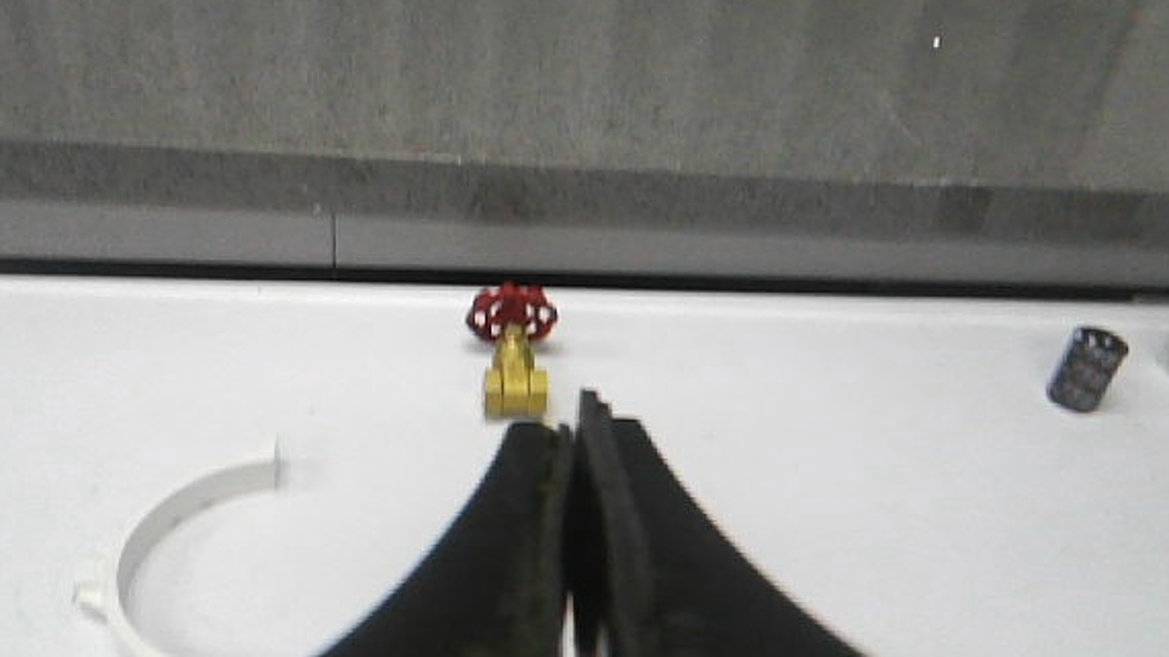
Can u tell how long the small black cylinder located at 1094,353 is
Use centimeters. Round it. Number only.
5

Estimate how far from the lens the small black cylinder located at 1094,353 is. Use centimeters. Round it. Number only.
56

